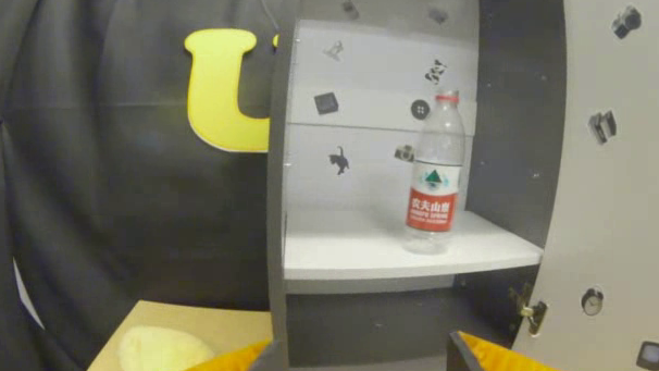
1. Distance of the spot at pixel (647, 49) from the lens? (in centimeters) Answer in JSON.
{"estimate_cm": 21.6}
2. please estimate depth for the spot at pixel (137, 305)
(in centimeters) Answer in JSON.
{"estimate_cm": 75.7}
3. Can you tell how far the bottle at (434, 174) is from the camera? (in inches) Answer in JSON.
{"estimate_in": 16.2}
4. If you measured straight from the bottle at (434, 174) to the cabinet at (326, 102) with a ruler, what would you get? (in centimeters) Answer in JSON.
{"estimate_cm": 28.7}
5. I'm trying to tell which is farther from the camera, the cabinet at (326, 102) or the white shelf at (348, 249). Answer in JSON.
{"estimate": "cabinet"}
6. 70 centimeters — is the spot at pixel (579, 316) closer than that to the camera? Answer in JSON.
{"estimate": true}
